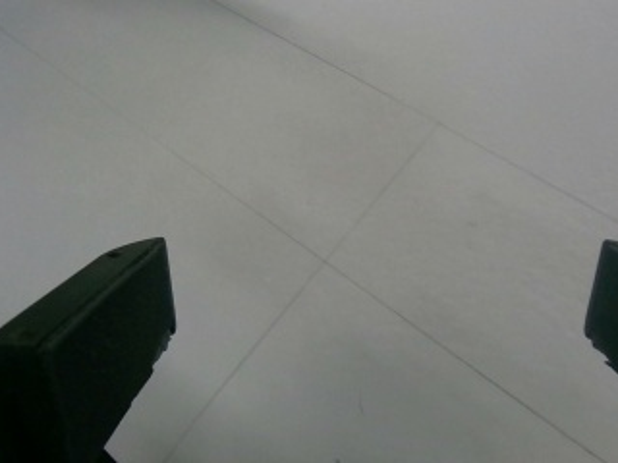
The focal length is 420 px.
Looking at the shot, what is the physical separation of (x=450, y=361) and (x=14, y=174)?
225 millimetres

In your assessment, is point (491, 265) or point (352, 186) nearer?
point (491, 265)

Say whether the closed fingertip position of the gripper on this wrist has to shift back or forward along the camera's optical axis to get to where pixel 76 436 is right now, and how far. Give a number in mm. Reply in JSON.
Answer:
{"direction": "back", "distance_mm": 49}

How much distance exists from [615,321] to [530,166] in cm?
12.7

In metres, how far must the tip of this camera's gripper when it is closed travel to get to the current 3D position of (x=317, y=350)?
0.070

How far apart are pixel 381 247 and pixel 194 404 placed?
9.8cm

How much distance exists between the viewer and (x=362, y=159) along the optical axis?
20.2 centimetres

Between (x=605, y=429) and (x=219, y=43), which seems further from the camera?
(x=219, y=43)

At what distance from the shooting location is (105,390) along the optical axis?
0.226 ft

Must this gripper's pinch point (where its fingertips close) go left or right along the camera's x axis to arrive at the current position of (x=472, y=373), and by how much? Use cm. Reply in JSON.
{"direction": "right", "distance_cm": 4.6}

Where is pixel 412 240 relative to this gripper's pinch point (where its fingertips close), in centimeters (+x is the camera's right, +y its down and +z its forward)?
(2.9, -0.5, 7.0)

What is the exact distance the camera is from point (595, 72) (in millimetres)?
208

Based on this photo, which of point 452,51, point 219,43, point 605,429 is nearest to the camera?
point 605,429

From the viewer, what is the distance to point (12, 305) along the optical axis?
0.622 feet

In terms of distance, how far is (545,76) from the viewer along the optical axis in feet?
0.691

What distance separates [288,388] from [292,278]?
0.146 ft

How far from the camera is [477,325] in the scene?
0.164 m

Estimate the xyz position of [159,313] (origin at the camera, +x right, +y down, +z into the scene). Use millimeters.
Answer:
(-30, 17, 87)

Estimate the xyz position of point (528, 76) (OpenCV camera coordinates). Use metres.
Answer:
(0.115, -0.082, 0.212)

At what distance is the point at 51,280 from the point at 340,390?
0.446ft

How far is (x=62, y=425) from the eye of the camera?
60 mm

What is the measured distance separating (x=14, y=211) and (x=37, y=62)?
9.8 cm

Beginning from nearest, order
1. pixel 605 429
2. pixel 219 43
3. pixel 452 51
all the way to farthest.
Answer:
pixel 605 429, pixel 452 51, pixel 219 43

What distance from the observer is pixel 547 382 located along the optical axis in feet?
0.500

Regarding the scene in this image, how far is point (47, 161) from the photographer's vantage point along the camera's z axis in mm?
221

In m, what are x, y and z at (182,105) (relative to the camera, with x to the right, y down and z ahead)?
(-0.067, -0.067, 0.227)

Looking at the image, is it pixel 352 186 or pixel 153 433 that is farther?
pixel 352 186
